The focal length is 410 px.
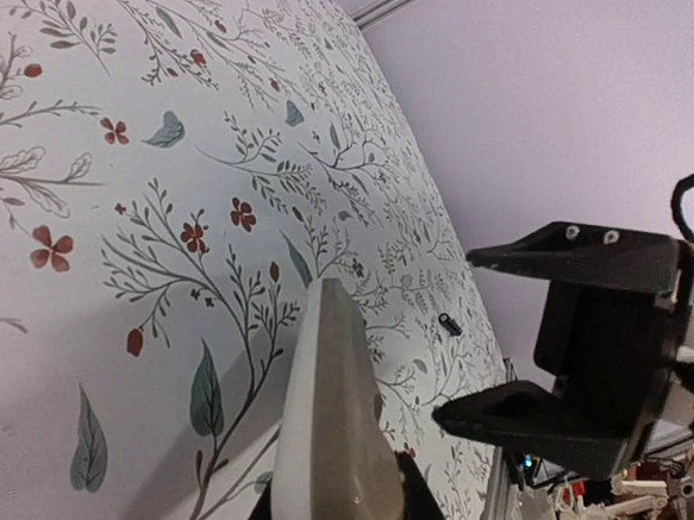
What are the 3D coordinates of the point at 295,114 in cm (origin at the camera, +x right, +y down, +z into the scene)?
(-3.6, -10.2, 27.1)

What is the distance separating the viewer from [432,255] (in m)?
0.456

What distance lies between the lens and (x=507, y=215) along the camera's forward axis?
687 mm

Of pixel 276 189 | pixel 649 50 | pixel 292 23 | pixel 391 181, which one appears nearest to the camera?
pixel 276 189

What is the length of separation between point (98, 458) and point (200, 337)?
56mm

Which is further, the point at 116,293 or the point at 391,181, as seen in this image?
the point at 391,181

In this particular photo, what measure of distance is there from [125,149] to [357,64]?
48.2 cm

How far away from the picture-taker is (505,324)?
72.1 cm

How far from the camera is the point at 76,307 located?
9.3cm

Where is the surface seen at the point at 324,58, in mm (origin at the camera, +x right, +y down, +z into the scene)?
(-24, -214, 396)

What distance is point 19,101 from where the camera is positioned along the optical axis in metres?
0.091

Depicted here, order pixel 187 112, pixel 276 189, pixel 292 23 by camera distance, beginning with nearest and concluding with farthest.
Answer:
pixel 187 112 → pixel 276 189 → pixel 292 23

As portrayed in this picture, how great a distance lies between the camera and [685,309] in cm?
12.3

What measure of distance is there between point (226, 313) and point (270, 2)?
1.030 feet

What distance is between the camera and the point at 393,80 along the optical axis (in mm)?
735

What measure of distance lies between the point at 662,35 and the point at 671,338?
76.4cm

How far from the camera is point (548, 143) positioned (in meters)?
0.645

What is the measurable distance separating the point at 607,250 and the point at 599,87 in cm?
67.4

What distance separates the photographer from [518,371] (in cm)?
72.0

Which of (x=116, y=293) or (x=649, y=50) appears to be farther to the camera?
(x=649, y=50)

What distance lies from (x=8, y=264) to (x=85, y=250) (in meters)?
0.025

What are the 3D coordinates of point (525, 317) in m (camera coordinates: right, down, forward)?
(0.335, 0.106, 0.707)

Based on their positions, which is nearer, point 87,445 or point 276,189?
point 87,445
